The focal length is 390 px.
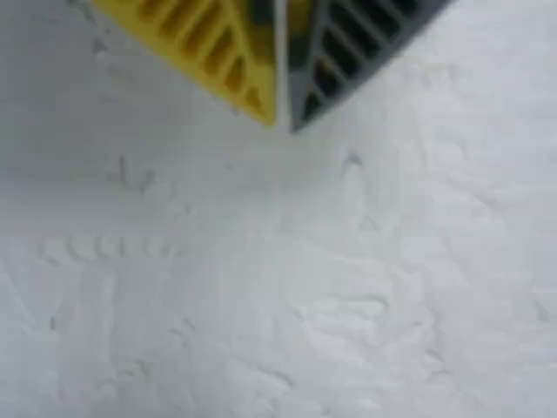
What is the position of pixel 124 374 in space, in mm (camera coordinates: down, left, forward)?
(64, 54, 149)

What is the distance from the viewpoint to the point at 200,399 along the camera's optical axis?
0.478 ft

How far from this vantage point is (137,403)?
0.481 ft

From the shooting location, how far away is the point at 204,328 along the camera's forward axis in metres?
0.152

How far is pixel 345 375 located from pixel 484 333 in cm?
5.4

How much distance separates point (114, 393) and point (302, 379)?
0.070 meters

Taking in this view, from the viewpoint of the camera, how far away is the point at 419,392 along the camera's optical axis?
5.64 inches

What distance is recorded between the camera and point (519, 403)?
0.141 metres

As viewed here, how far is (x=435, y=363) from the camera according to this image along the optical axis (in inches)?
5.73

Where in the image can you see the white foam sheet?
(278, 288)

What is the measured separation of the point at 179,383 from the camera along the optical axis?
0.147 meters

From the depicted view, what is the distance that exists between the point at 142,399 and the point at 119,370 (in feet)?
0.045

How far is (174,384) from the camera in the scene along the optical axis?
0.147 metres

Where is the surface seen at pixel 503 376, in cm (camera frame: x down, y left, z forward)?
(6.2, -8.5, 14.3)
